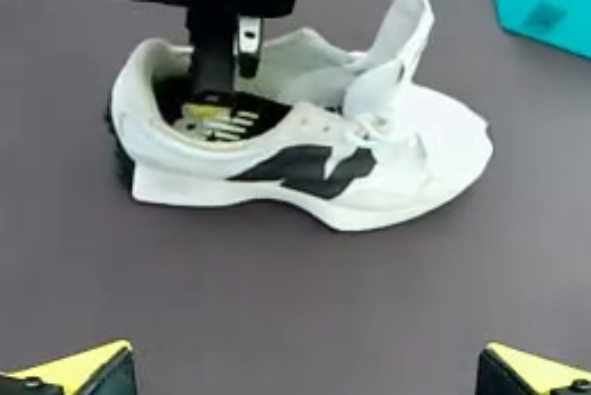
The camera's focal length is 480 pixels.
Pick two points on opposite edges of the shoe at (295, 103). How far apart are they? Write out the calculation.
True span ≈ 13.1 cm
Opposite edges: (283, 38), (317, 218)
Apparent span = √((317 − 283)² + (218 − 38)²) = 183 px
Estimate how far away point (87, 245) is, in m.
0.323
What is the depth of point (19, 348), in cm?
28.2
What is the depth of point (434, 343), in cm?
34.8
